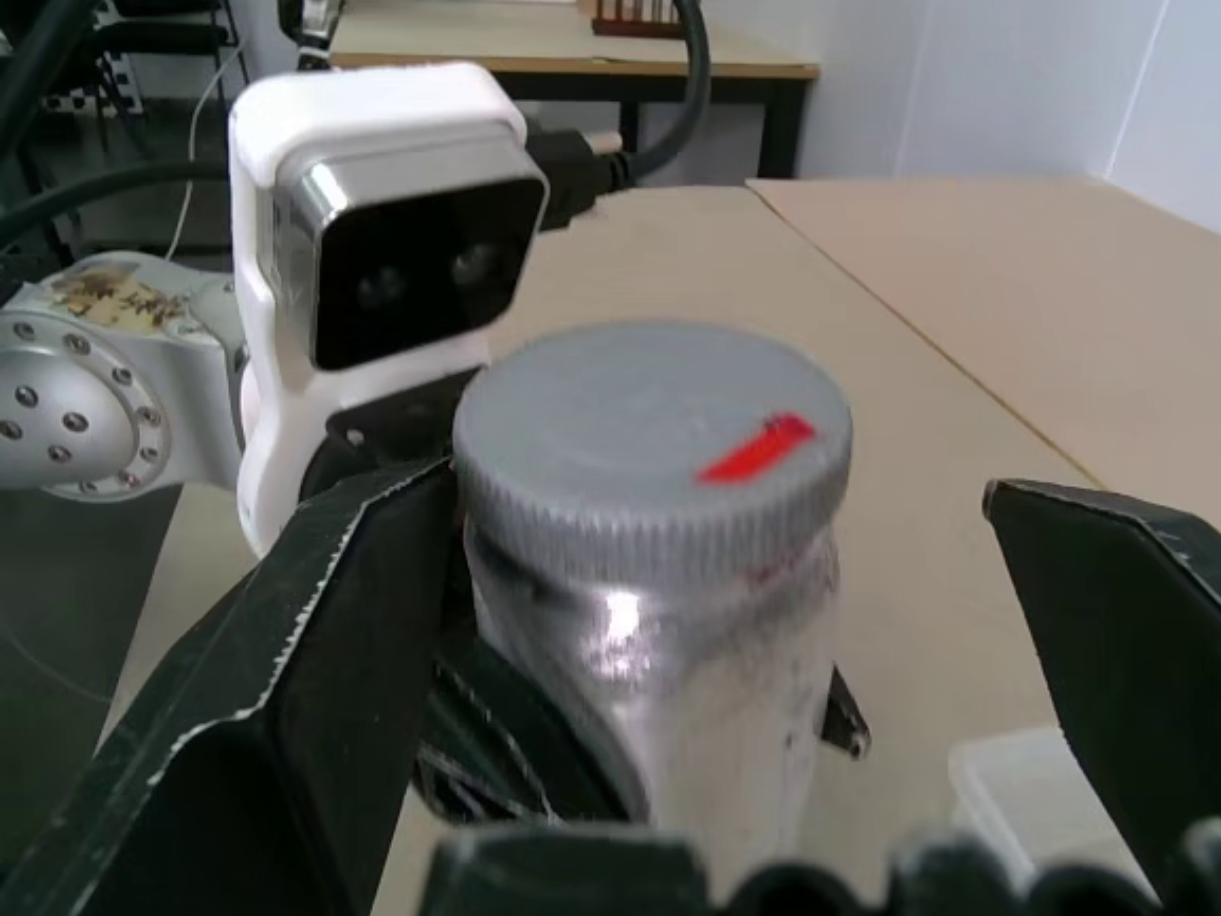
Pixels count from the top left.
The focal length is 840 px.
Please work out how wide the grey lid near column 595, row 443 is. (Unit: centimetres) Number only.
4.3

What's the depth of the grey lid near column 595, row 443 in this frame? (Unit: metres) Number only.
0.090

